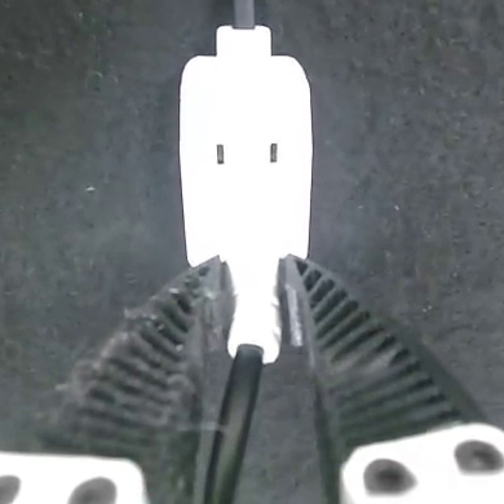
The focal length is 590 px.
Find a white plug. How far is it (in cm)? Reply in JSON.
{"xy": [246, 145], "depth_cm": 13.6}
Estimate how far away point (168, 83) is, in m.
0.14
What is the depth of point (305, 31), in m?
0.14
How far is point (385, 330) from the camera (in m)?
0.10
